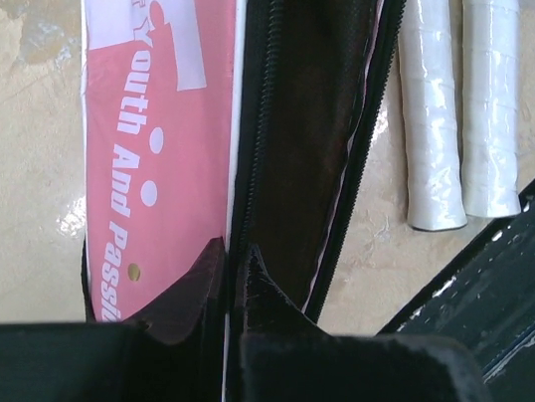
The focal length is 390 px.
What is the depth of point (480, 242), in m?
0.235
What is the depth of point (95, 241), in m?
0.219
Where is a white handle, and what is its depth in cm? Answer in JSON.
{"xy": [436, 210], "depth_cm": 21.0}
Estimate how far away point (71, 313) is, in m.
0.239
